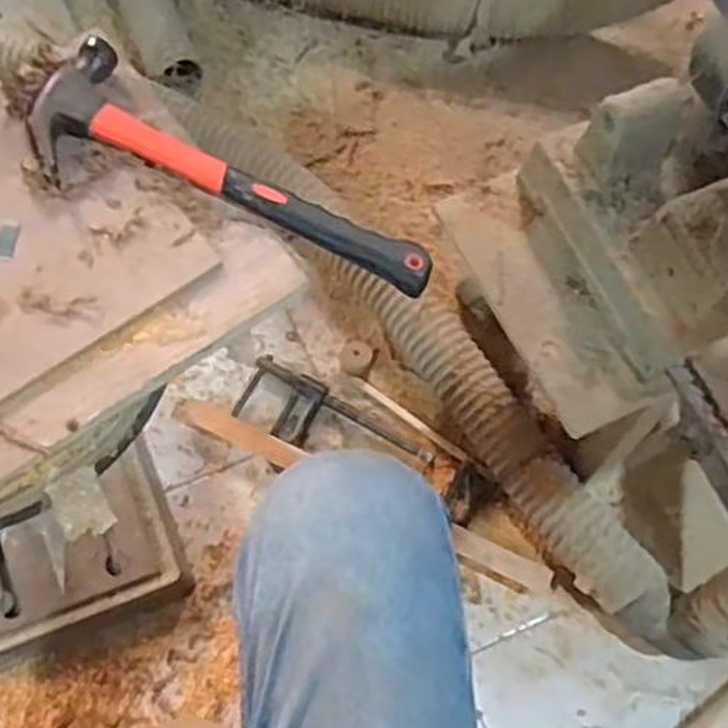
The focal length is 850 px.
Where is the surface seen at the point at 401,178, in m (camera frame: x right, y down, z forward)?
(0.047, -0.241, 1.127)

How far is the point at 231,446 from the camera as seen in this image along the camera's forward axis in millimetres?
957

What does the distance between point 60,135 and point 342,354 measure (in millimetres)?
511

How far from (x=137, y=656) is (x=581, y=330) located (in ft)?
1.81

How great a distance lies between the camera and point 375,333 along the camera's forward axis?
103.9 cm

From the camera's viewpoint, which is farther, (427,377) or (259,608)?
(427,377)

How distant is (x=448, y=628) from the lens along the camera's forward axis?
0.46 meters

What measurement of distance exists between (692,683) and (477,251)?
0.51 meters

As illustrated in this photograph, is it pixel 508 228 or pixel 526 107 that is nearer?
pixel 508 228

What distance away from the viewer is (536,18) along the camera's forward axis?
1.14 meters

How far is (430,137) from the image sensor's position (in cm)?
115.4

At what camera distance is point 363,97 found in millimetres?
1168

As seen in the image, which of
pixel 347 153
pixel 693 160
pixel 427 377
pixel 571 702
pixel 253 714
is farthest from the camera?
pixel 347 153

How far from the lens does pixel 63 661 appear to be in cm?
84.4

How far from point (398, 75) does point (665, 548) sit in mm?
700

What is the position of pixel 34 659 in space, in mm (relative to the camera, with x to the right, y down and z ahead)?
(-339, 304, 841)

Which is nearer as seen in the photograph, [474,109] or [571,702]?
[571,702]

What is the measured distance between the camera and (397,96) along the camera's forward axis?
3.841ft

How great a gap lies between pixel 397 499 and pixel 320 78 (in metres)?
0.85

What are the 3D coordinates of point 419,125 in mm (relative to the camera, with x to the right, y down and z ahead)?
(72, -316, 1157)

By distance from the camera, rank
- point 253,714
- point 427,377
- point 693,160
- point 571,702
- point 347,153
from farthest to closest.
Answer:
point 347,153 > point 427,377 > point 571,702 > point 693,160 > point 253,714

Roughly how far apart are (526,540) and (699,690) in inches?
8.99

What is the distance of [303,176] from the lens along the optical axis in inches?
42.08
